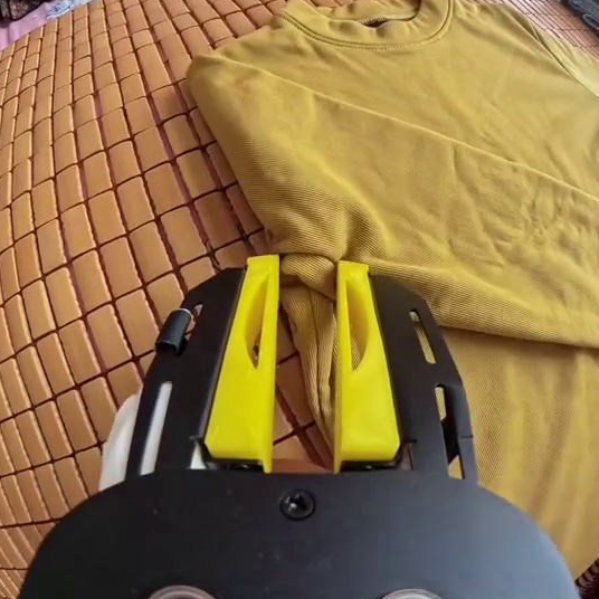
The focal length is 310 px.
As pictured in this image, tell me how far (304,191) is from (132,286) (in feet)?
0.357

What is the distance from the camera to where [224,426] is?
0.224ft

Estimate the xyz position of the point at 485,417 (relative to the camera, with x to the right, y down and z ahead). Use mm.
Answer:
(97, 65, 145)

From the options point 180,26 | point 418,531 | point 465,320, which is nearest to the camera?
point 418,531

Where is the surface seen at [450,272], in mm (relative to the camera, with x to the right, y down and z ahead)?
(82, -13, 159)

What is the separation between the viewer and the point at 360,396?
0.074 m

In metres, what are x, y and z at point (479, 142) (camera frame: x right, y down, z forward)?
(0.127, -0.107, 0.180)

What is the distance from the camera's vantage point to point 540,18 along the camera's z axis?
22.8 cm

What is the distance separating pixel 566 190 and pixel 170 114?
296 millimetres

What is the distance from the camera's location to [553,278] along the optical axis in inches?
6.32

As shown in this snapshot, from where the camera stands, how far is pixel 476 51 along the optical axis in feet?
0.642

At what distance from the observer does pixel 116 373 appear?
0.505 feet

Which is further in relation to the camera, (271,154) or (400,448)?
(271,154)

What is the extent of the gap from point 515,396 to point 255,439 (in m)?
0.156

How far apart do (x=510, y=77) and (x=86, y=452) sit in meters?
0.417

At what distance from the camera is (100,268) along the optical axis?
16.3 centimetres

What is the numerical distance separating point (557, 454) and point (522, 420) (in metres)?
0.033

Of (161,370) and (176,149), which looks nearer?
(161,370)

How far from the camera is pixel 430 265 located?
0.531 feet

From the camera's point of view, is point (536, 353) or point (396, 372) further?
point (536, 353)

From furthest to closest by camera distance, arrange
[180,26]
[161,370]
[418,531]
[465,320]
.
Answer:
[180,26], [465,320], [161,370], [418,531]

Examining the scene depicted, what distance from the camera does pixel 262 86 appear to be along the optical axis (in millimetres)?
166

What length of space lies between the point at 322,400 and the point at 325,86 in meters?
0.196
